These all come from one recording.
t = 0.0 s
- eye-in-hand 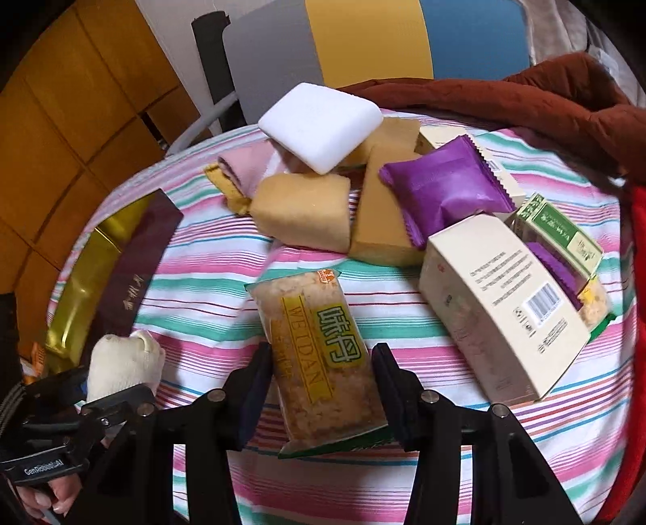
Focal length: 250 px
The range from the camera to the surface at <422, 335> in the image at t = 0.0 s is 14.1 centimetres.
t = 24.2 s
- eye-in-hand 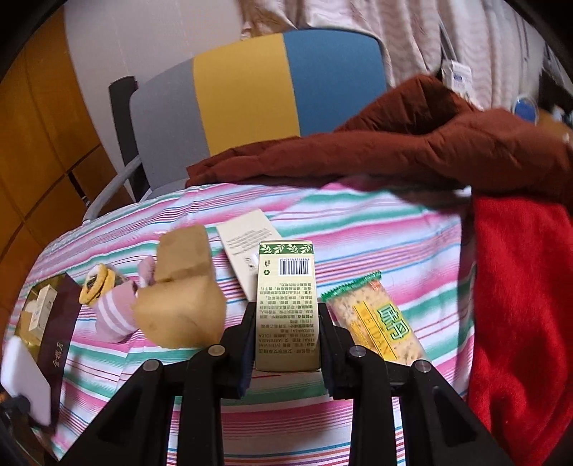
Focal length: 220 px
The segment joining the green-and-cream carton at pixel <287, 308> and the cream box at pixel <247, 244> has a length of 10.1 centimetres.
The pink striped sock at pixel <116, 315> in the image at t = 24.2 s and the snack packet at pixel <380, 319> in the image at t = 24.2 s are 24.6 centimetres apart.
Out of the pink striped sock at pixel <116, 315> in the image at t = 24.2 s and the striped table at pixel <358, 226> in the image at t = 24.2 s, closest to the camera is the pink striped sock.
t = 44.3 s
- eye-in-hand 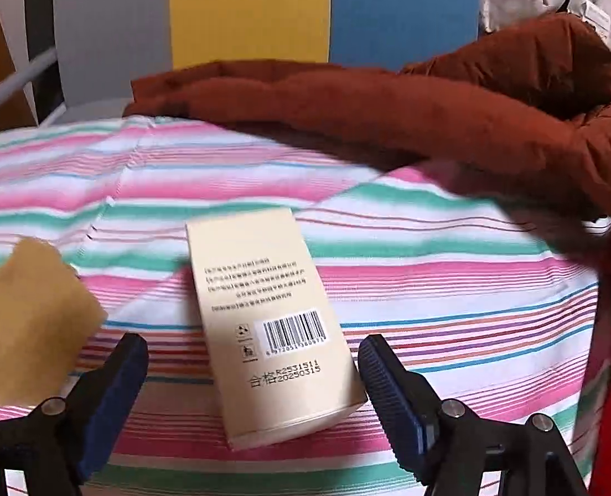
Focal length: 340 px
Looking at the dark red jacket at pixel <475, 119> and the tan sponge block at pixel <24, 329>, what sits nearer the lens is the tan sponge block.
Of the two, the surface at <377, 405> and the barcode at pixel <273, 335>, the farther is the barcode at pixel <273, 335>.
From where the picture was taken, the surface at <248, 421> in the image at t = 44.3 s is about 9.8 centimetres away.
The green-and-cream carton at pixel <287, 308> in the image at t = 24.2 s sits 10.2 centimetres from the camera.
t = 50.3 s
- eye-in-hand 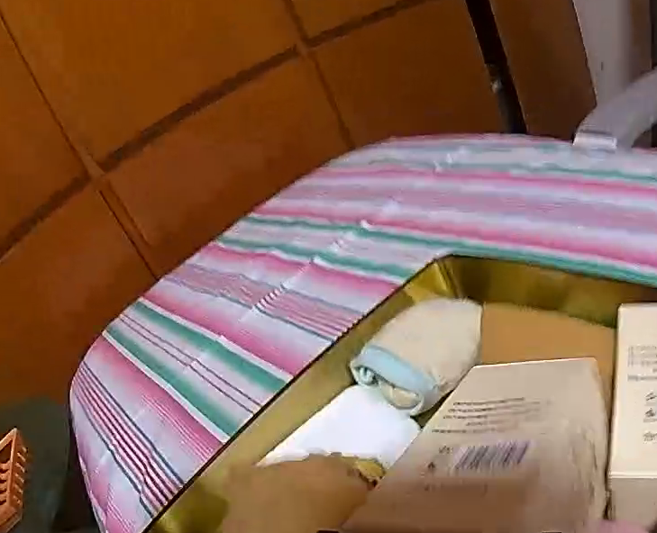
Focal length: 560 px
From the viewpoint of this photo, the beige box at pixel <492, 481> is 12.6 centimetres away.
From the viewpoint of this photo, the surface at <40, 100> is 66.8 centimetres away.
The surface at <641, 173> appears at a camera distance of 42.2 centimetres.
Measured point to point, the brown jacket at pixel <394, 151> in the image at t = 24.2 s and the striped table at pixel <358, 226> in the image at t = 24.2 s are 10.8 centimetres apart.
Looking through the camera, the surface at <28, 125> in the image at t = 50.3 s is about 66.6 centimetres away.
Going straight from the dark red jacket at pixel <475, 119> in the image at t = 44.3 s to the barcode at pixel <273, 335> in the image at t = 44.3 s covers 19.5 centimetres.
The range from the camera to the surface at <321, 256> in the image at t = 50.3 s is 53.3 centimetres.
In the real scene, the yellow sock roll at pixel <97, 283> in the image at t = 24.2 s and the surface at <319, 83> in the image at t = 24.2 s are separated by 86.8 centimetres, point to point.
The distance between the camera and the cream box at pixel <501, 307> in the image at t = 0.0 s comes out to 9.0 centimetres.
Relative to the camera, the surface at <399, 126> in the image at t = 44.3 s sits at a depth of 22.4 centimetres.
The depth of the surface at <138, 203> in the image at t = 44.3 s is 22.1 centimetres.
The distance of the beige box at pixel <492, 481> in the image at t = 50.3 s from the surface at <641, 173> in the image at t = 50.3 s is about 39.7 centimetres.
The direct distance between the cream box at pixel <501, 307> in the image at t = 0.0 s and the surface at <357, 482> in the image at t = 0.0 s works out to 11.9 centimetres.
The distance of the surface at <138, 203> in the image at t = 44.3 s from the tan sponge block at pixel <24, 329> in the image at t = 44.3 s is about 13.7 centimetres.
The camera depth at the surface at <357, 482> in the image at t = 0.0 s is 10.5 centimetres.
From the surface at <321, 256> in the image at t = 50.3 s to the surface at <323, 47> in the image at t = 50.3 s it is 51.3 centimetres.
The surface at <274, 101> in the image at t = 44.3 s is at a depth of 25.4 centimetres.
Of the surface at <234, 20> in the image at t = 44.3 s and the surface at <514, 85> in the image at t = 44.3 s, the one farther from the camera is the surface at <234, 20> in the image at t = 44.3 s.
